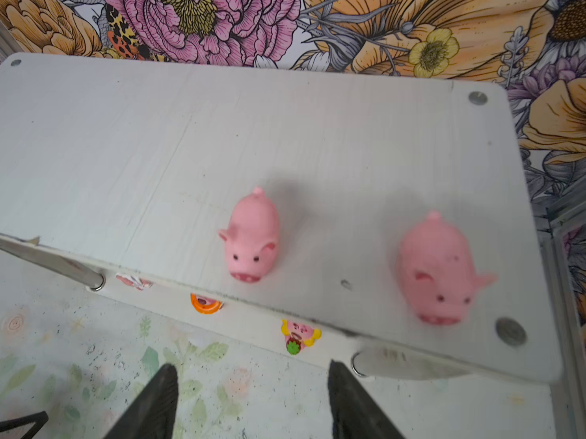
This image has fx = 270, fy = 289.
- Find the real distance, not the image one, between the shelf at pixel column 127, row 140 and point column 83, row 19. Answer in inches. Just the number.
= 18.4
- If you stretched a string from point column 52, row 33 straight to point column 337, row 13, how long would it be in inches? Just the number.
= 22.8
- what is distance between point column 538, row 249 and point column 355, row 171
Answer in inches. Just the number.
= 4.1
- Please report the distance between the lens and point column 282, row 57. Answer in inches. Just the number.
= 18.0
- Which one is closer to the lens, the shelf at pixel column 127, row 140 or point column 52, row 33, in this image?
= shelf at pixel column 127, row 140
